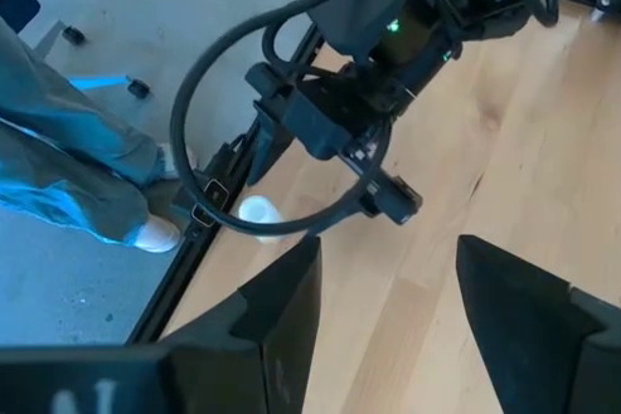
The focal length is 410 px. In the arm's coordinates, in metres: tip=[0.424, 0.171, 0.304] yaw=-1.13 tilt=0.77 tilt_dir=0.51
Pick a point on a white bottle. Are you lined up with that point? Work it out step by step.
White bottle: pixel (258, 212)
Spot straight below the gripper: (390, 329)
Gap right in the image ≈ -0.121 m
Gap up in the image ≈ 0.099 m
Image right, in the arm's axes = (cos(yaw), sin(yaw)) = (cos(-1.13), sin(-1.13)) = (0.427, -0.904)
Image up, in the arm's axes = (-sin(yaw), cos(yaw)) = (0.904, 0.427)
Move = gap right · image right + gap up · image up = -0.121 · (0.427, -0.904) + 0.099 · (0.904, 0.427) = (0.038, 0.152) m
Target = tip + move = (0.424, 0.171) + (0.038, 0.152) = (0.462, 0.323) m
Distance to move = √(0.038² + 0.152²) = 0.157 m
Lined up (within 0.02 m)? 0.157 ≥ 0.02, so no
